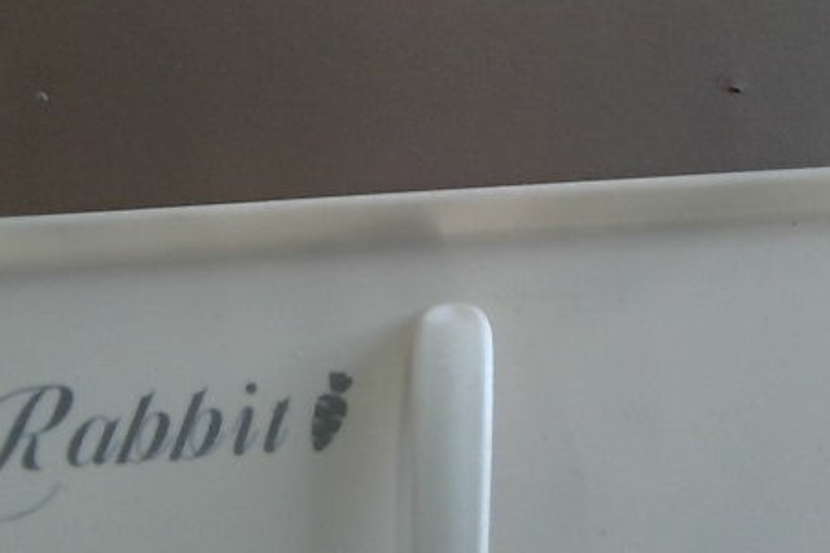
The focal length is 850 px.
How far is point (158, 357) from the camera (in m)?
0.19
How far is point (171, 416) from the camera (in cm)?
18.7
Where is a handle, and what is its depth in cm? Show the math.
Position in the image: (452, 384)
Edge pixels: (415, 473), (489, 473)
Apparent size = 489 − 415 = 74 px
Actual size ≈ 1.6 cm
Depth = focal length × actual size ÷ apparent size = 850 × 1.6 ÷ 74 = 18.4 cm
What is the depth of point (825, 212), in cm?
20.1
